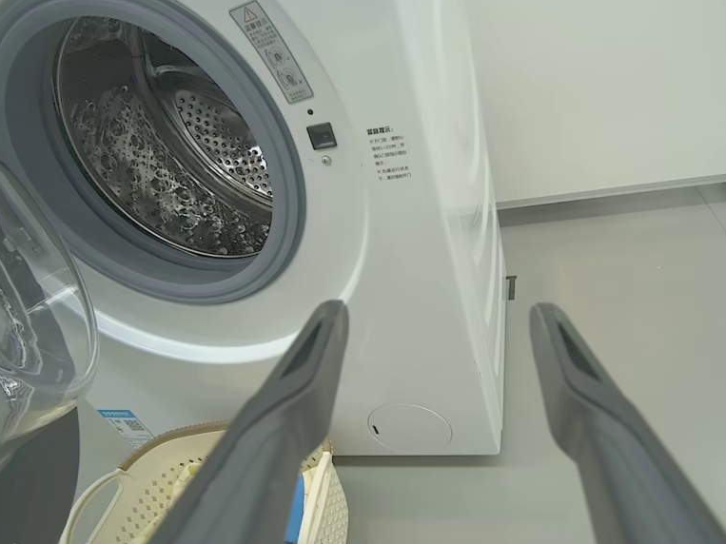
Q: is the point at (666, 283) nearer to camera compared to the point at (47, 68)
(Y/N)
A: N.
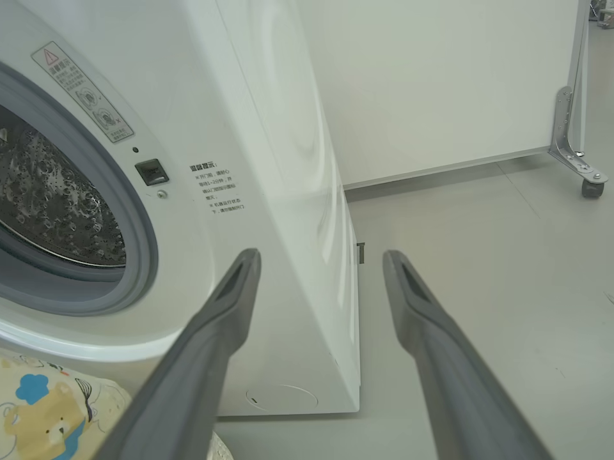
Q: is the point at (290, 326) nearer to camera compared to the point at (3, 244)
(Y/N)
A: Y.
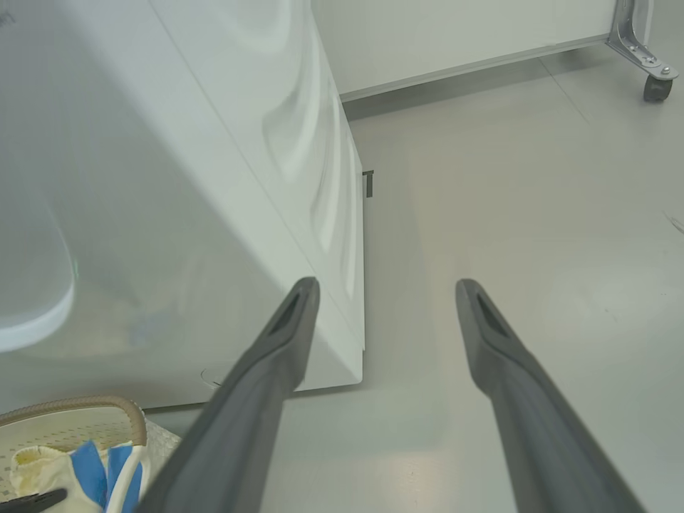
Q: is the point at (41, 279) nearer to camera compared to the point at (378, 98)
(Y/N)
A: Y.
